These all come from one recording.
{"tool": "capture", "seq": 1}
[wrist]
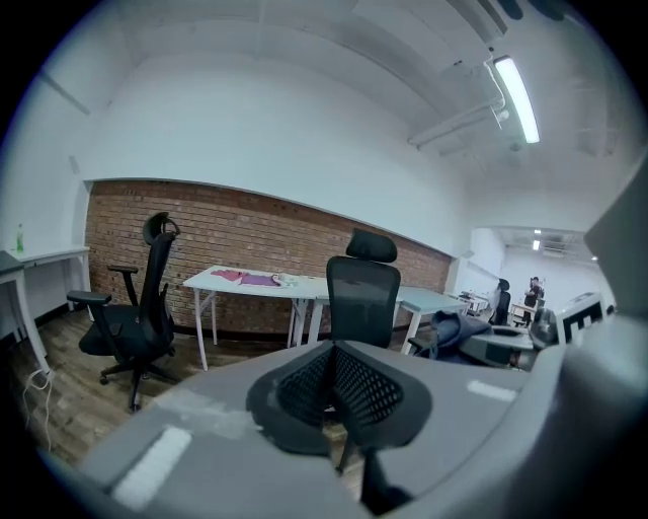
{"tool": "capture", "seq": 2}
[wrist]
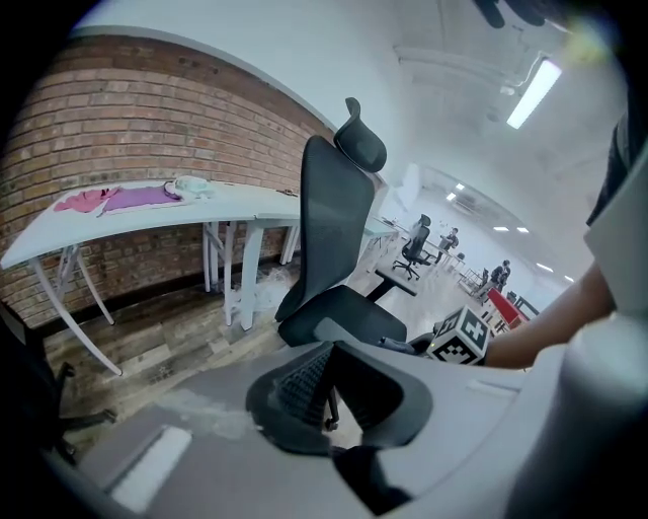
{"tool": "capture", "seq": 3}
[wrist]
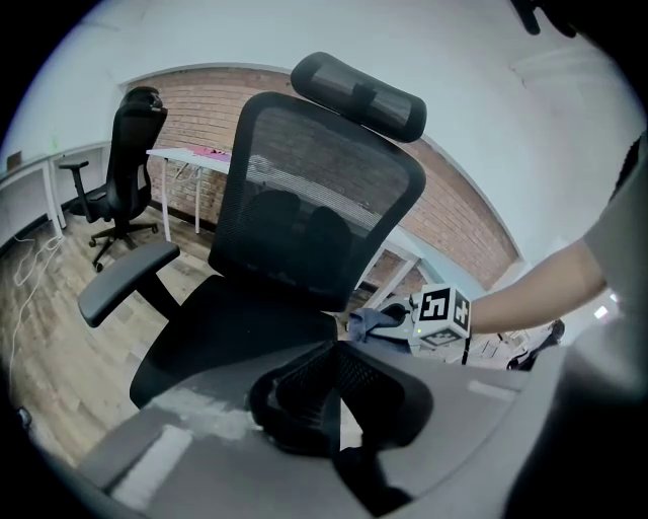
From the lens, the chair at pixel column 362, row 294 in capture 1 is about 78.7 cm away.
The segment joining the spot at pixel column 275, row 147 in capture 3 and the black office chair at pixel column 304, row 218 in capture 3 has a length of 18.8 cm.
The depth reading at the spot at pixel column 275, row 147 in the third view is 29.6 cm.
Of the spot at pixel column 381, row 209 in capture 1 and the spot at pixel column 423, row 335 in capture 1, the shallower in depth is the spot at pixel column 381, row 209 in capture 1.
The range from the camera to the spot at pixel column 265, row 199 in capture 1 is 122.2 cm.
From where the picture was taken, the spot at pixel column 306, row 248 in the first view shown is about 144.3 cm away.
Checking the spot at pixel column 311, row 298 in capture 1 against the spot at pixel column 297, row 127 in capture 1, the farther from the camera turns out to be the spot at pixel column 297, row 127 in capture 1.
